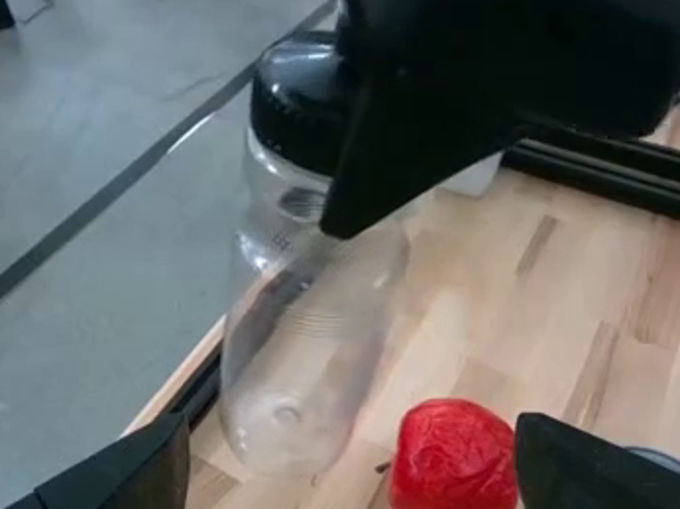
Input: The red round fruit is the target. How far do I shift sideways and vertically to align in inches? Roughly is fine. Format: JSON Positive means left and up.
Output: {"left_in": -3, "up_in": -5}
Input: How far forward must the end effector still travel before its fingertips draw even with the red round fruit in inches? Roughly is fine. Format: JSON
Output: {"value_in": 8}
